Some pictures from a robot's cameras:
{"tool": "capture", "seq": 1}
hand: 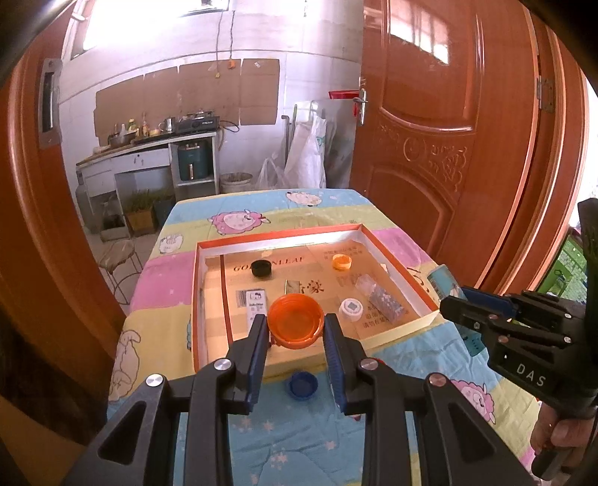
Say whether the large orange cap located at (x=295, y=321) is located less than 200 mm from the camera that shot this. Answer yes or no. yes
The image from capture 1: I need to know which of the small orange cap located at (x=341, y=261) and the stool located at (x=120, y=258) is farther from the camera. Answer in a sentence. Between the stool located at (x=120, y=258) and the small orange cap located at (x=341, y=261), the one that lies farther from the camera is the stool.
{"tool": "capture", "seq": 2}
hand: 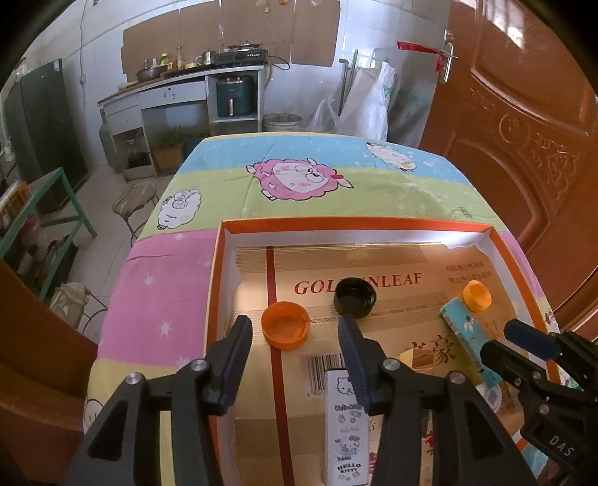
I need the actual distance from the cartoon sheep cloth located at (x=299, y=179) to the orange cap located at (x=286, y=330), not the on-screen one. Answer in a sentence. The distance of the cartoon sheep cloth located at (x=299, y=179) from the orange cap located at (x=286, y=330) is about 198 mm.
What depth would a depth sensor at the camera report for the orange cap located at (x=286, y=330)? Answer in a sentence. The camera's distance to the orange cap located at (x=286, y=330) comes out to 144 mm.
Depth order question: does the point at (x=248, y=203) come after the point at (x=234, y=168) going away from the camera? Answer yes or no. no
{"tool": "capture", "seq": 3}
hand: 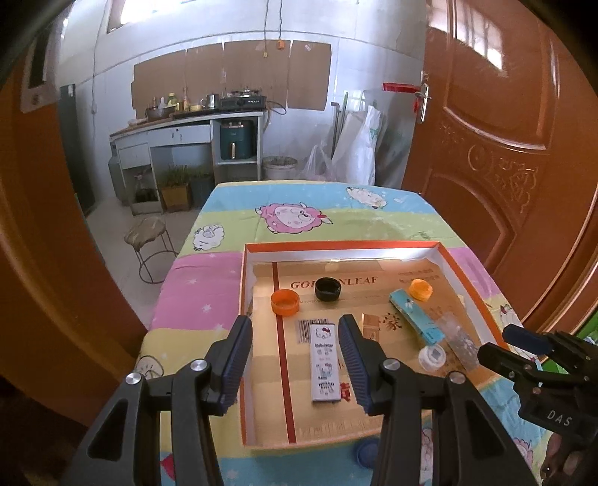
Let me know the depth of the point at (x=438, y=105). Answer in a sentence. The camera is separated from the point at (x=438, y=105) by 620 mm.
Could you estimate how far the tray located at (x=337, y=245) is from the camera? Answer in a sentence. The distance between the lens and the tray located at (x=337, y=245) is 301 mm.
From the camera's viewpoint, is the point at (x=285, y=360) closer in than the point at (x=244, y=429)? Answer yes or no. no
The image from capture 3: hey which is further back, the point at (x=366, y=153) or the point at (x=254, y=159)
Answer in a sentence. When the point at (x=366, y=153) and the point at (x=254, y=159) are compared by camera distance, the farther is the point at (x=254, y=159).
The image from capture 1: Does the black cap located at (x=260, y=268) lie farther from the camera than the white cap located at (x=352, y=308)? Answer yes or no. yes
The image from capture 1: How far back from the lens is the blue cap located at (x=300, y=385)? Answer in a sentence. The blue cap located at (x=300, y=385) lies at roughly 204 mm from the camera.
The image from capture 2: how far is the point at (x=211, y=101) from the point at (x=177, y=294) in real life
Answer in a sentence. The straight-line distance between the point at (x=177, y=294) and the point at (x=211, y=101) is 1493 mm.
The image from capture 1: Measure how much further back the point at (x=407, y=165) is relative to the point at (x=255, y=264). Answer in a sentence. Seen from the camera, the point at (x=407, y=165) lies further off than the point at (x=255, y=264) by about 384 mm.
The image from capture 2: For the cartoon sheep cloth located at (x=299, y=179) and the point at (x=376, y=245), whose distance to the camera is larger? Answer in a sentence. Checking the cartoon sheep cloth located at (x=299, y=179) against the point at (x=376, y=245), the farther from the camera turns out to be the cartoon sheep cloth located at (x=299, y=179).
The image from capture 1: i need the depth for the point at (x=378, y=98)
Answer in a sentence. In camera coordinates, the point at (x=378, y=98) has a depth of 755 mm.
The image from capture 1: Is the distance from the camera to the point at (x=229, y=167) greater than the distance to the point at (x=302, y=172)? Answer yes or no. yes
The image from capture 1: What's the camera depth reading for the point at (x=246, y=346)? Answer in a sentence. The scene depth at the point at (x=246, y=346) is 91 mm.
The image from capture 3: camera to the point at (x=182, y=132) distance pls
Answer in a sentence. Looking through the camera, the point at (x=182, y=132) is about 1236 mm away.
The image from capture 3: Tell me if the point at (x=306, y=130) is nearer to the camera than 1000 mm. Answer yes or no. no
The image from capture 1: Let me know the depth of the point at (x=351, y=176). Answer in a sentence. Seen from the camera, the point at (x=351, y=176) lies at a depth of 1125 mm.
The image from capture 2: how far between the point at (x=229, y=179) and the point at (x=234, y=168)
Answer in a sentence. From the point at (x=229, y=179) to the point at (x=234, y=168) it is 28 mm.
